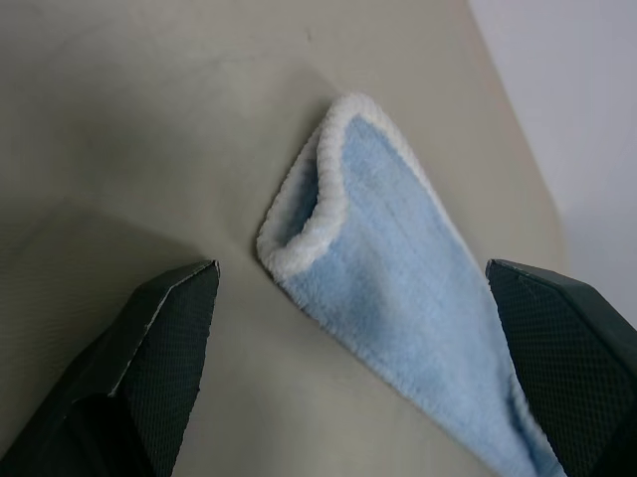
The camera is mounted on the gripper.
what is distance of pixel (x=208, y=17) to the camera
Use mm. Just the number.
115
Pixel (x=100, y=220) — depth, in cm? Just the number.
8.1
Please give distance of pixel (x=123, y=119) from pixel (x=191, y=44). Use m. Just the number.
0.036
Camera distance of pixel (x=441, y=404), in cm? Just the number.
18.0
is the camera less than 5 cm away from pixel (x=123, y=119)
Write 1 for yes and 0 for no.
0
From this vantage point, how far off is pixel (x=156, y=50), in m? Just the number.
0.097
